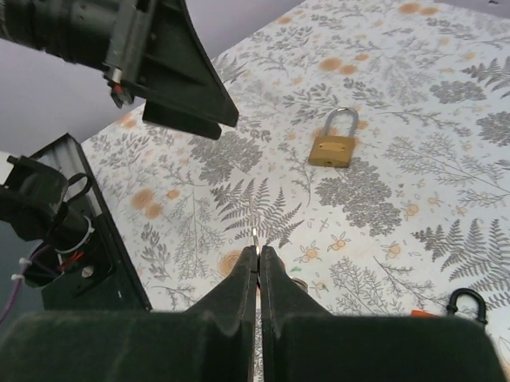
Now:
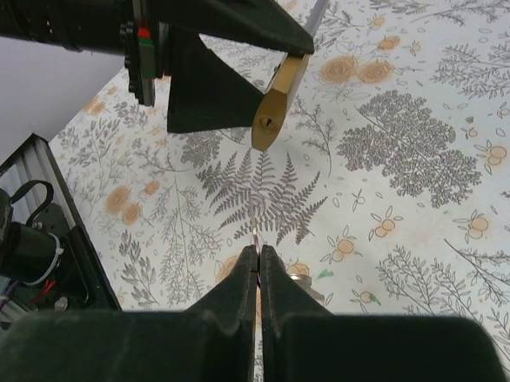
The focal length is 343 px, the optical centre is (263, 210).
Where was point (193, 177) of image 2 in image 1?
[208, 191]
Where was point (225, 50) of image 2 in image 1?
[244, 102]
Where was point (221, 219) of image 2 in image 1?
[226, 224]
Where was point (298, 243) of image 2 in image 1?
[280, 247]
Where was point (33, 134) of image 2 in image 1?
[67, 133]
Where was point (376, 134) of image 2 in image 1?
[342, 184]
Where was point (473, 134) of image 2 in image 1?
[401, 195]
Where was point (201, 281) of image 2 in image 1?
[206, 265]
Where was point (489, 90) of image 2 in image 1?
[415, 169]
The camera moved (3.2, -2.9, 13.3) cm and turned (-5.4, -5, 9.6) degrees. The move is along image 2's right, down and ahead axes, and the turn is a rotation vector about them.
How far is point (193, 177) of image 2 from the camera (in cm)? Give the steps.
Same point in image 1: (208, 191)
Lens distortion: small
With the camera's turn undone = (208, 191) rotated by (5.4, 5, -9.6) degrees = (233, 166)
Parallax in x = 233 − 193 = 40 px
Pixels from centre = 233 − 263 = -30 px
Depth = (focal length × move right − pixels from centre × move ahead) ÷ parallax = (343 × 3.2 − (-30) × 13.3) ÷ 40 = (1097.6 − (-399)) ÷ 40 = 1496.6 ÷ 40 = 37.4 cm
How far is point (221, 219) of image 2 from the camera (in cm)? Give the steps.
Same point in image 1: (226, 224)
Lens distortion: small
With the camera's turn undone = (226, 224) rotated by (5.4, 5, -9.6) degrees = (256, 195)
Parallax in x = 256 − 221 = 35 px
Pixels from centre = 256 − 263 = -7 px
Depth = (focal length × move right − pixels from centre × move ahead) ÷ parallax = (343 × 3.2 − (-7) × 13.3) ÷ 35 = (1097.6 − (-93.1)) ÷ 35 = 1190.7 ÷ 35 = 34.0 cm
